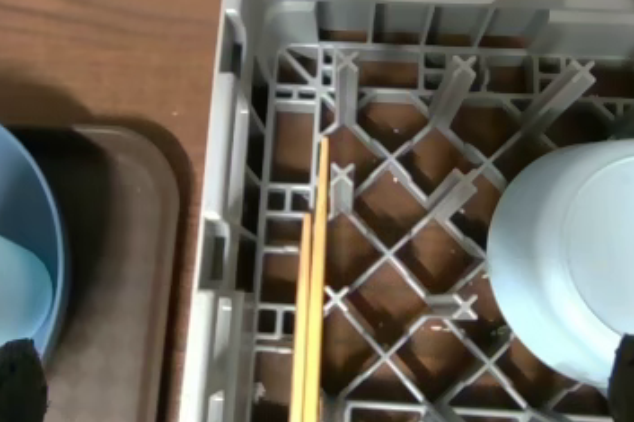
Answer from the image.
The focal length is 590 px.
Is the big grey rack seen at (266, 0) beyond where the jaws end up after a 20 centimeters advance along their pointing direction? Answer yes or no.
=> yes
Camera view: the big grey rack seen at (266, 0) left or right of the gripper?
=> Should be left.
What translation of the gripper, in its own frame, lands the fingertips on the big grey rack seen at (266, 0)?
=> Go 2.6 centimeters left, 2.8 centimeters up and 24.1 centimeters forward.
